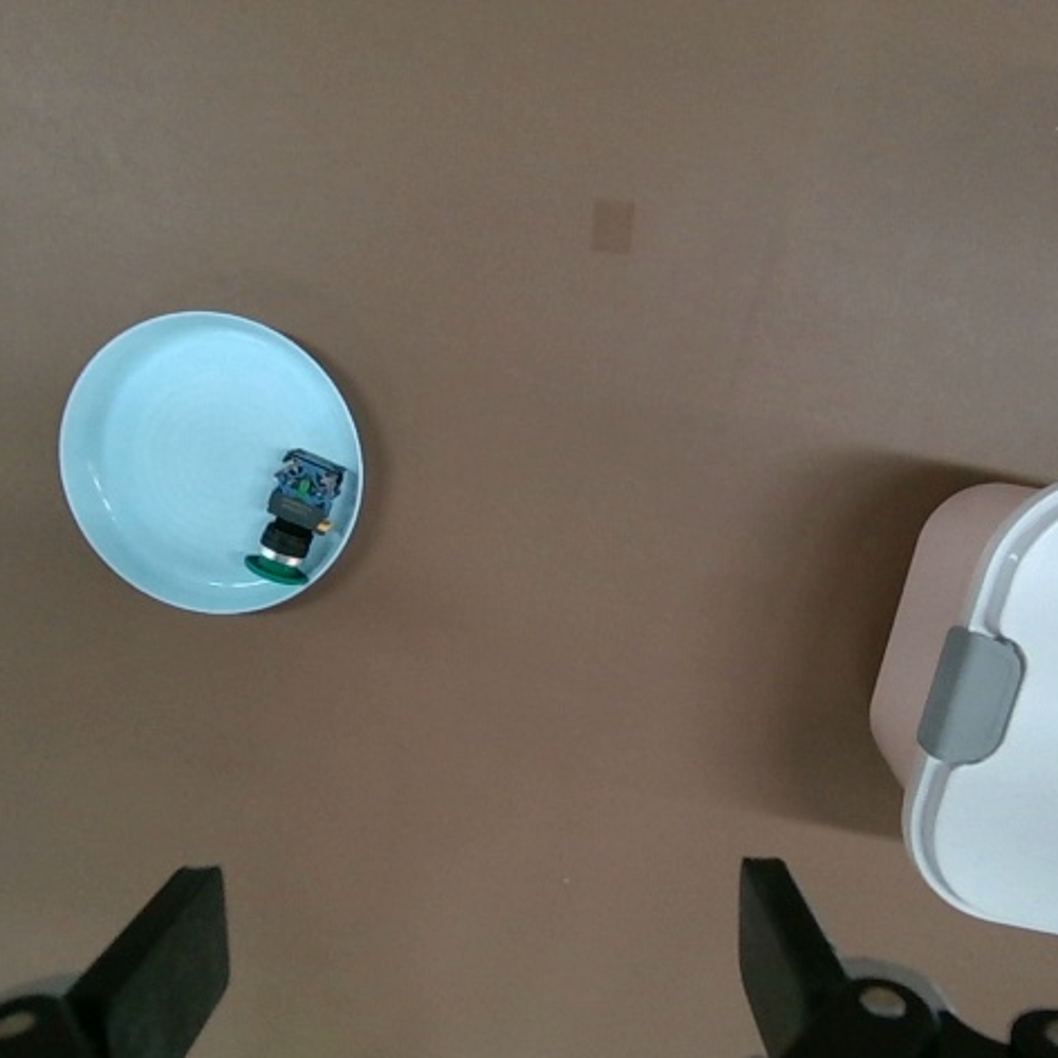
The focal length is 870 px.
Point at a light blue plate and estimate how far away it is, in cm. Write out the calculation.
Pixel: (184, 413)
Opposite edges: (61, 462), (362, 462)
Apparent span = 362 - 61 = 301 px
Actual span ≈ 18.3 cm
Distance = focal length * actual span / apparent span = 870 * 18.3 / 301 = 52.9 cm
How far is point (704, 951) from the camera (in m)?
0.619
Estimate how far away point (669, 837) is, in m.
0.599
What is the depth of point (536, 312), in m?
0.521
